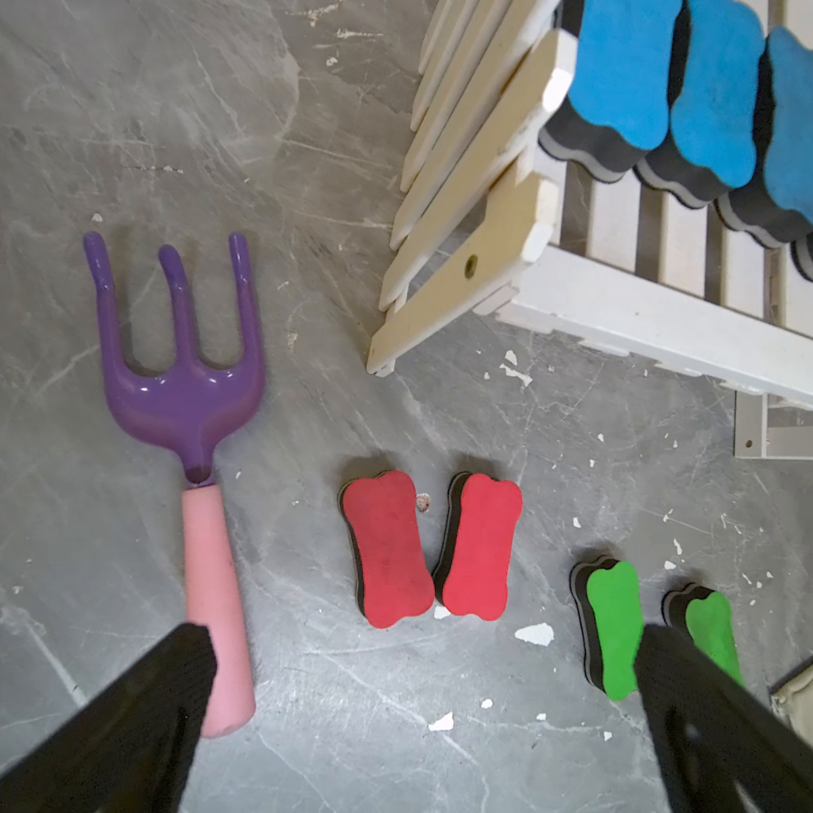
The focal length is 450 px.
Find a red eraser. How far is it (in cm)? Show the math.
Location: (394, 582)
Edges: (356, 555), (420, 543)
Size in the image = √((420 - 356)² + (555 - 543)²) = 65 px
Real size ≈ 3.4 cm
Distance from the camera = focal length · real size / size in the image = 450 · 3.4 / 65 = 23.5 cm
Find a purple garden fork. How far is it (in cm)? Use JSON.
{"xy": [177, 410], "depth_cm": 22.0}
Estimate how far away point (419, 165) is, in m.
0.256
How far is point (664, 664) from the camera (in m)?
0.084
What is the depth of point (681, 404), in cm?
33.1
